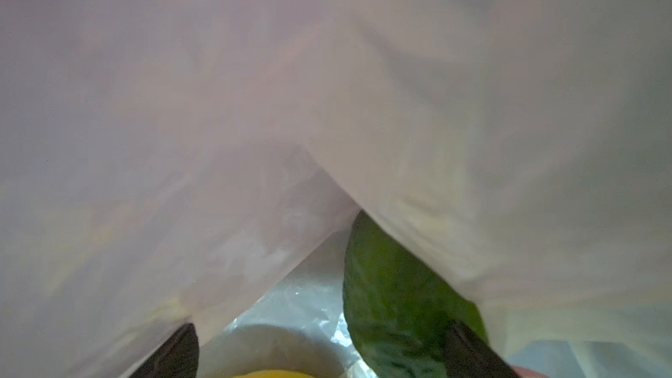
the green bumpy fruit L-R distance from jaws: 3.2cm right
